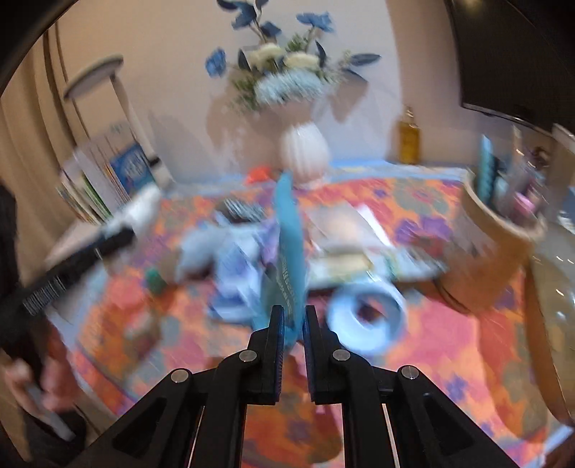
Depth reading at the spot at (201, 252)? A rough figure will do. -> About 26 cm
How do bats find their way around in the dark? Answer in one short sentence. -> Many bats make high-pitched calls and listen for the echoes.
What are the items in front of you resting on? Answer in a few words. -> A table with a colourful patterned covering.
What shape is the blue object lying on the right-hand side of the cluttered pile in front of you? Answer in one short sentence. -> It is shaped like a ring, with a hole in the middle.
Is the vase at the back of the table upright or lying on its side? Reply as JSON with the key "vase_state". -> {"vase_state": "upright"}
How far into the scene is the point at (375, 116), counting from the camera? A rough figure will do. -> About 37 cm
